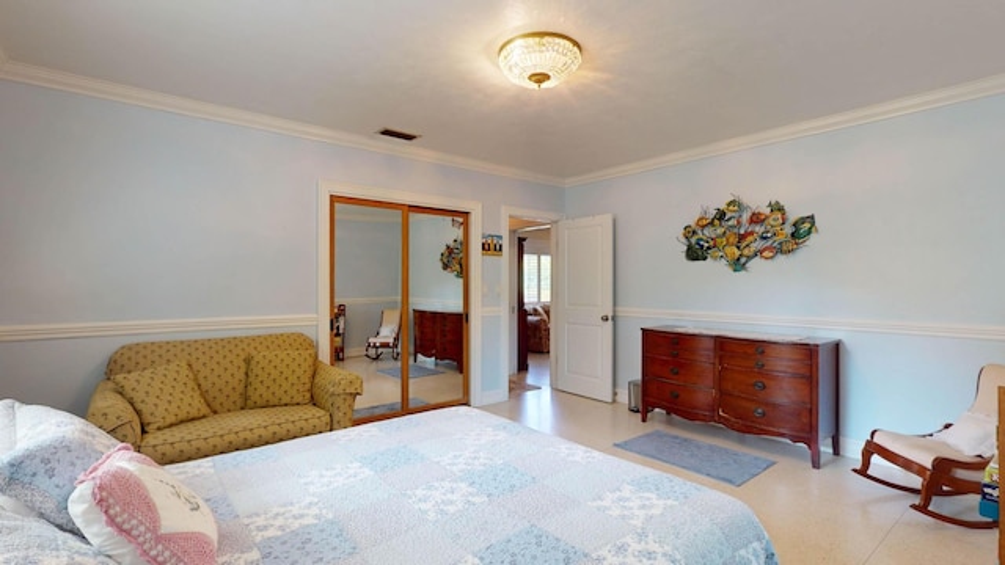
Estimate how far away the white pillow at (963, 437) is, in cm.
267.2
